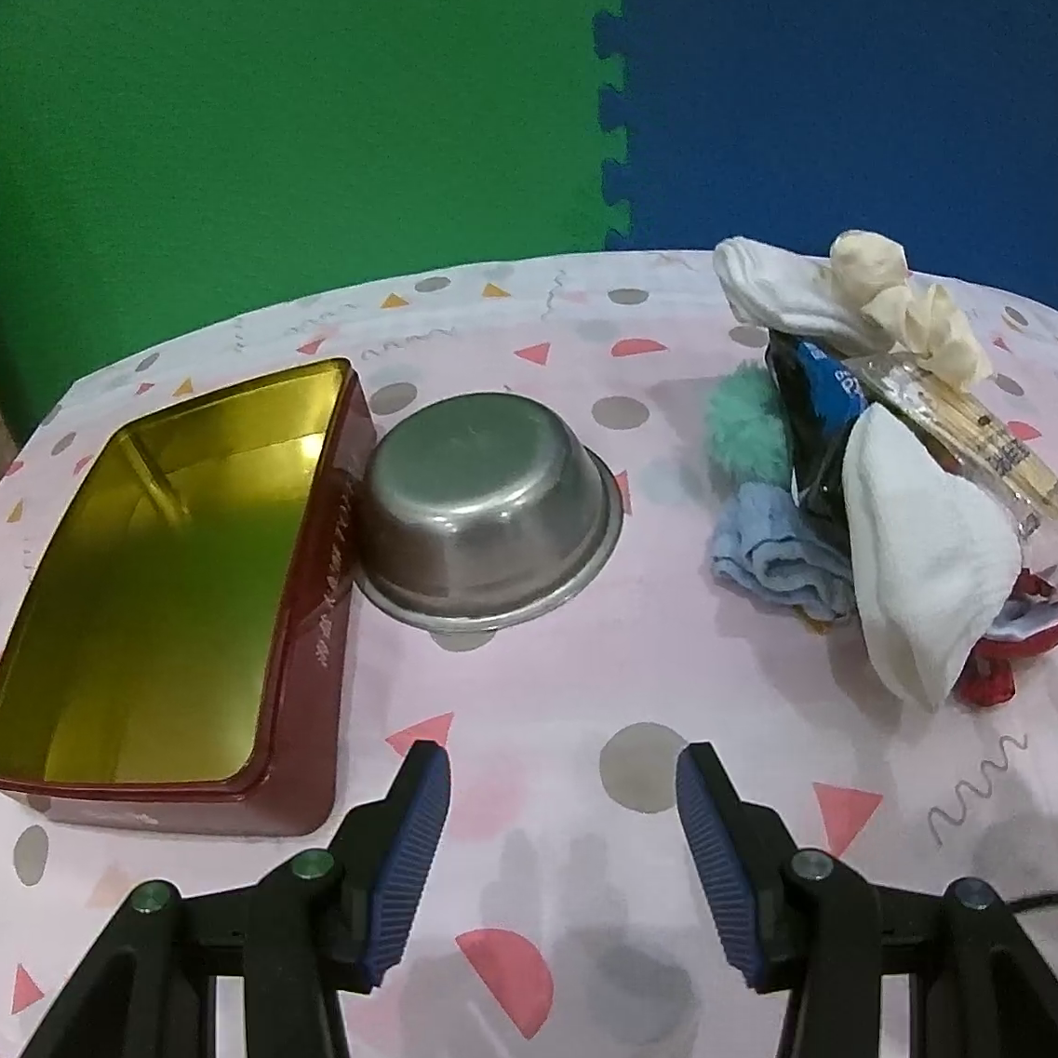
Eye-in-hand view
Ignore everything else; how wide is the metal bowl in centimeters?
Answer:
About 11.6 centimetres
